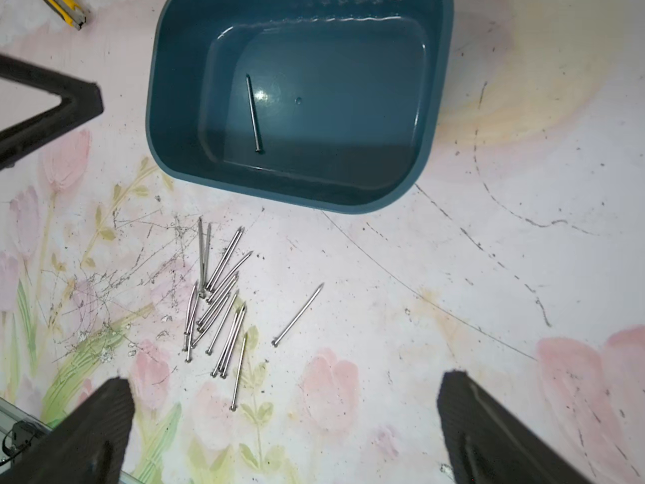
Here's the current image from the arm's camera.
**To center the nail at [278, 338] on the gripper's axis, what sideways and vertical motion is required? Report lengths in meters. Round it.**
left: 0.01, down: 0.16

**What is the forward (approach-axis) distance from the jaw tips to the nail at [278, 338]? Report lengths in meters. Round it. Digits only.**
0.17

